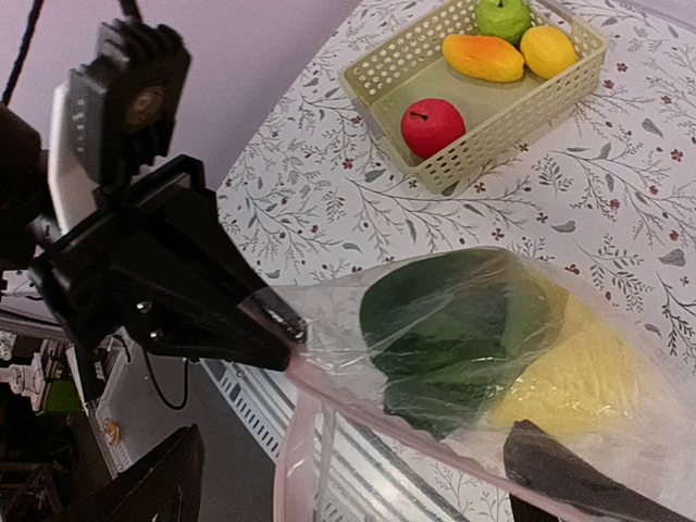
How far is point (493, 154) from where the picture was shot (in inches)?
15.99

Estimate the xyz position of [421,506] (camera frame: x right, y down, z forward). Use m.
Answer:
(0.080, 0.277, 0.348)

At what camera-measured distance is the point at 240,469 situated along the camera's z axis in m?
0.473

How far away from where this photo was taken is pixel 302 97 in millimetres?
613

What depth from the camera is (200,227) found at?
0.146 meters

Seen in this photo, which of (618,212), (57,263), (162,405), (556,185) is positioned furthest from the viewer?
(162,405)

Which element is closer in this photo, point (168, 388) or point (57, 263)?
point (57, 263)

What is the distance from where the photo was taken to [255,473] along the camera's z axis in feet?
1.512

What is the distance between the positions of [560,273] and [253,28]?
0.630 meters

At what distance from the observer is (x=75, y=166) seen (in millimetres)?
114

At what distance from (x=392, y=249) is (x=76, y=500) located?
3589 mm

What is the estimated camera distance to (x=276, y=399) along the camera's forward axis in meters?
0.476

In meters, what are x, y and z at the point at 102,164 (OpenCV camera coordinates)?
(-0.081, -0.031, 0.101)

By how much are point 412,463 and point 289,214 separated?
0.382 m

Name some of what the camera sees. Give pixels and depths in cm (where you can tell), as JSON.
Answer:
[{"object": "red fruit", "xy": [432, 125], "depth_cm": 38.9}, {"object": "dark green vegetable", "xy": [457, 337]}, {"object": "pale green lattice basket", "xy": [489, 136], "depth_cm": 36.9}]

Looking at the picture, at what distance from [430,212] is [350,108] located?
0.232 meters

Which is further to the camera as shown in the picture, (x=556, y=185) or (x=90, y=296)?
(x=556, y=185)

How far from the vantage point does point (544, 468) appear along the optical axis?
0.071m
